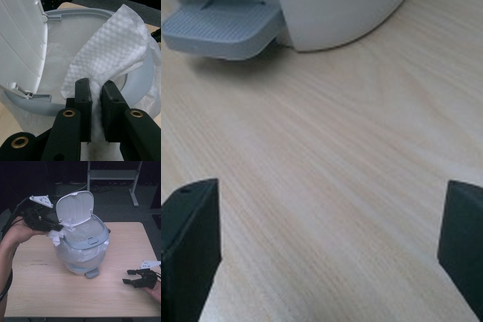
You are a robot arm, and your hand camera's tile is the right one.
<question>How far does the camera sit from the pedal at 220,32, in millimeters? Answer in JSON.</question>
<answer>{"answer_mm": 198}</answer>
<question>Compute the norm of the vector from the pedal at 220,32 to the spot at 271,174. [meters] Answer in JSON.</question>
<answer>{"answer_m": 0.082}</answer>
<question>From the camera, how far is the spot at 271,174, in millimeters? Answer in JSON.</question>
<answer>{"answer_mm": 174}</answer>
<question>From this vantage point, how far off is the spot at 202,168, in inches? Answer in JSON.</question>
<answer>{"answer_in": 7.2}</answer>
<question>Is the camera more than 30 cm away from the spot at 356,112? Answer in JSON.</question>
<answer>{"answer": false}</answer>
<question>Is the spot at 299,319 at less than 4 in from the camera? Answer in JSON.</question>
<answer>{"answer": false}</answer>
